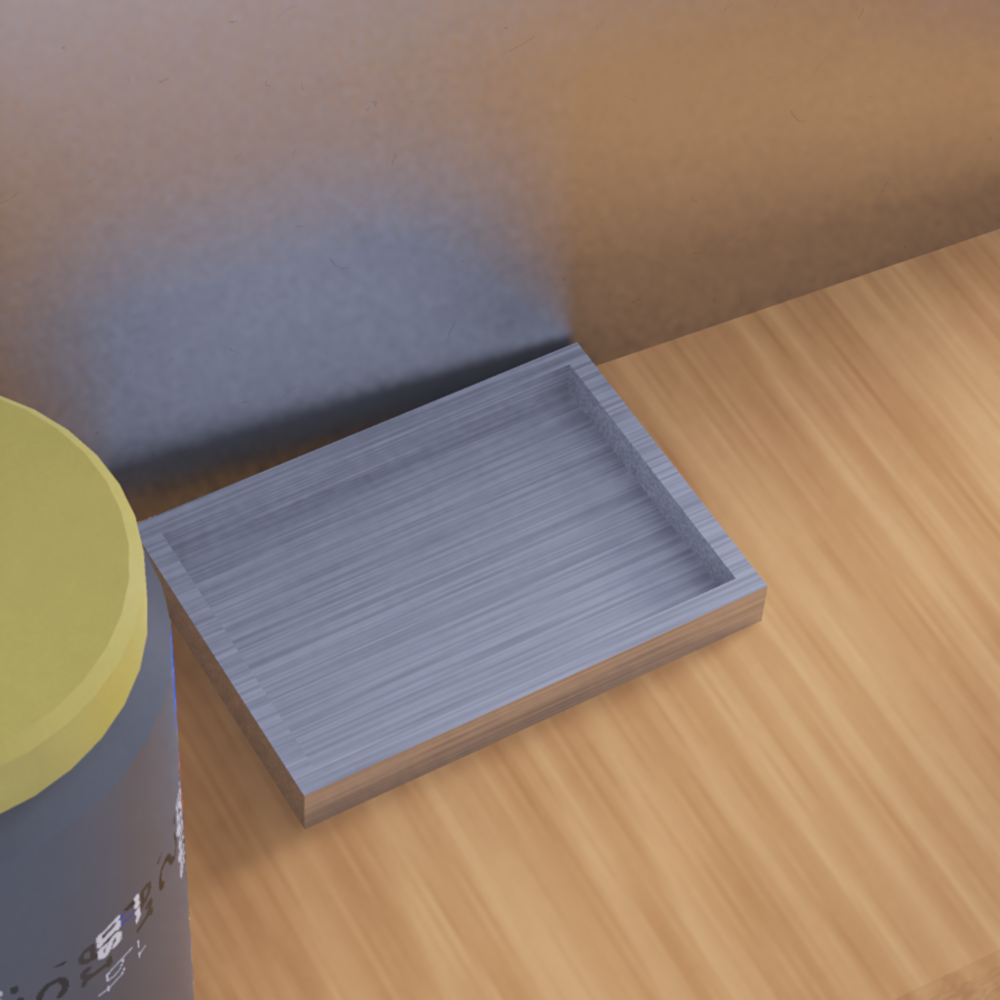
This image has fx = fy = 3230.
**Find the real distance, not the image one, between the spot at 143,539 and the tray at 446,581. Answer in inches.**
2

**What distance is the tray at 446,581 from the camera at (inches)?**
25

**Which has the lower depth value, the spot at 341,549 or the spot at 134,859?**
spot at 134,859

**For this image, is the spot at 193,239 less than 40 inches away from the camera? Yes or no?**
Yes.

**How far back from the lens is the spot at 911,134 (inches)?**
26

